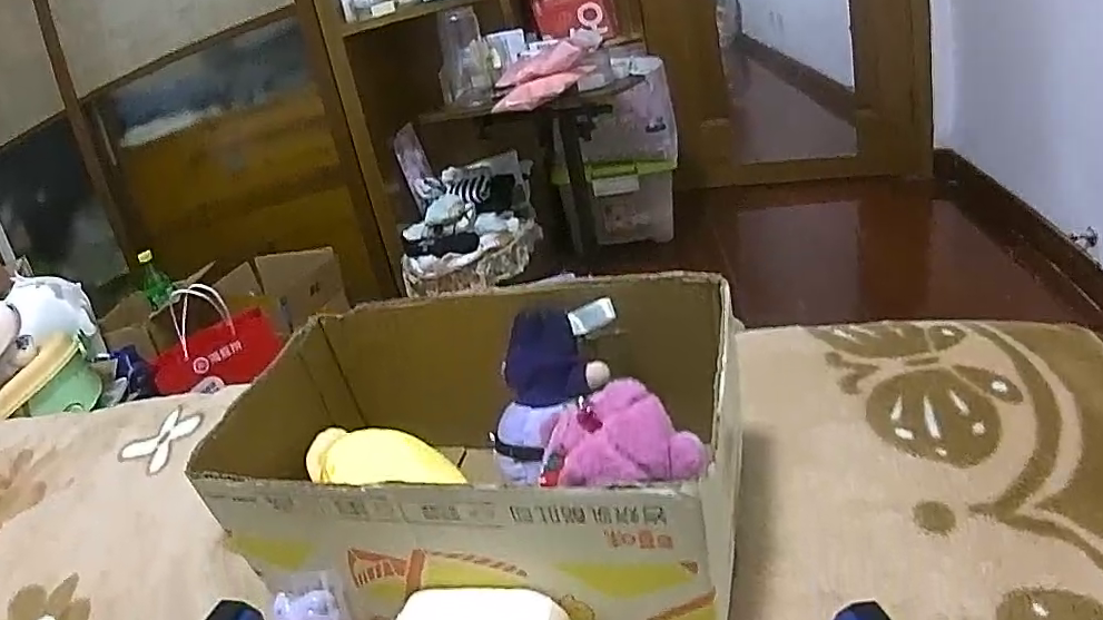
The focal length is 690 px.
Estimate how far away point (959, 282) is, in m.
1.37
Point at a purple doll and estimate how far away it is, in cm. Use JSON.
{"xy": [540, 374], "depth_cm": 33.9}
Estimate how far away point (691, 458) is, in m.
0.24
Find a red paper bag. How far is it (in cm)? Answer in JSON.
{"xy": [214, 360], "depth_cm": 106.4}
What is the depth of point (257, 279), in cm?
144.9
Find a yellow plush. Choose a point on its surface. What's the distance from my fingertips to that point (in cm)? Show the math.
Where the fingertips would meet: pixel (554, 602), depth ≈ 12.9 cm
Yellow plush: pixel (380, 455), depth ≈ 35.0 cm
Ahead = object depth - fingertip depth = 35.0 - 12.9 = 22.1 cm
Right of the fingertips ≈ -8.9 cm
Down from the fingertips ≈ -1.4 cm
Total distance = √(ahead² + right² + down²) = √(22.1² + (-8.9)² + (-1.4)²) = 23.9 cm
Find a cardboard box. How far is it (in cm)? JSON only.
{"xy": [506, 543], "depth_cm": 25.9}
